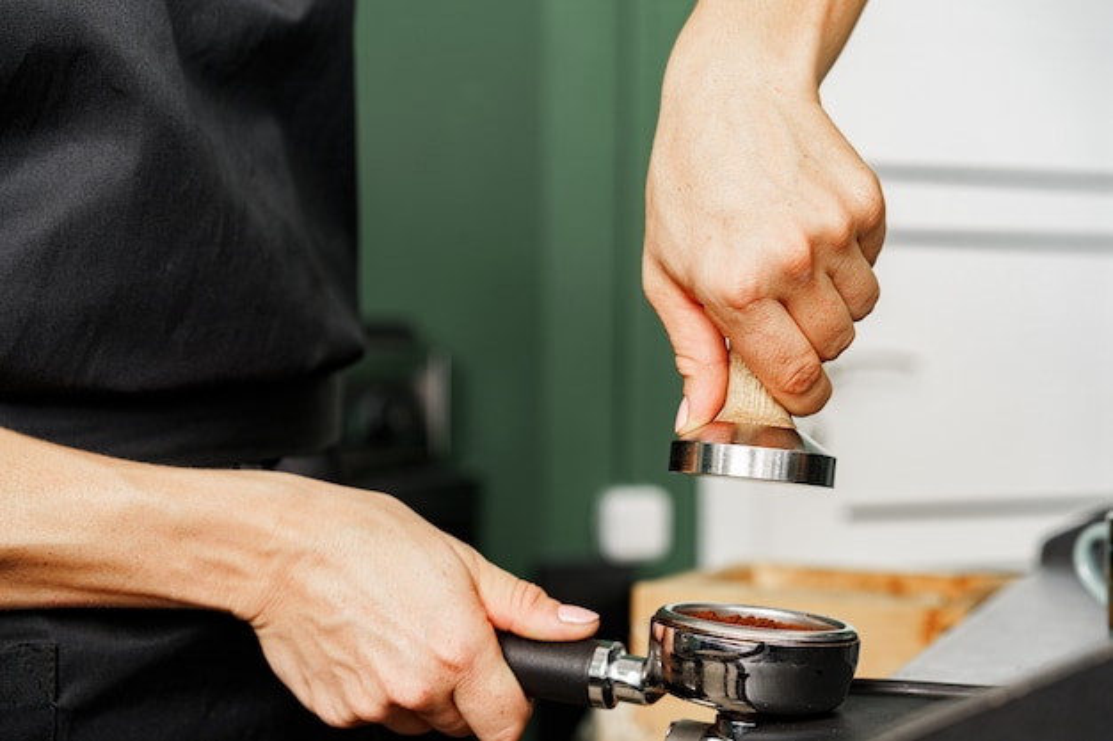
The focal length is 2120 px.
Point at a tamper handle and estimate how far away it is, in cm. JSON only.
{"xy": [751, 400], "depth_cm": 76.1}
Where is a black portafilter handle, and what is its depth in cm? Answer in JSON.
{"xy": [578, 672], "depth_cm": 74.0}
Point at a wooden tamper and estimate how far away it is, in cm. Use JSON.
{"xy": [752, 439], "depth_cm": 72.4}
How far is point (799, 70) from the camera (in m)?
0.761
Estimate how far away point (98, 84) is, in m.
0.790
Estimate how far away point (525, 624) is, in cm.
76.6
